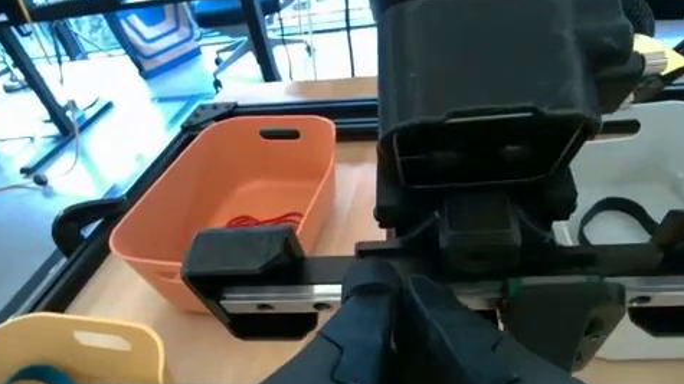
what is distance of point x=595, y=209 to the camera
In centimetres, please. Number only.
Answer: 38.7
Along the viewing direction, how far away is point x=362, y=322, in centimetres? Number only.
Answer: 7.7
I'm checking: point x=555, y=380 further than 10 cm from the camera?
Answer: no
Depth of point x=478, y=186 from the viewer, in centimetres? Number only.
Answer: 13.4
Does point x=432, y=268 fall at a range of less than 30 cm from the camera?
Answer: yes
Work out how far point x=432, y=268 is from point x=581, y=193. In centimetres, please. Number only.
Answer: 33.8
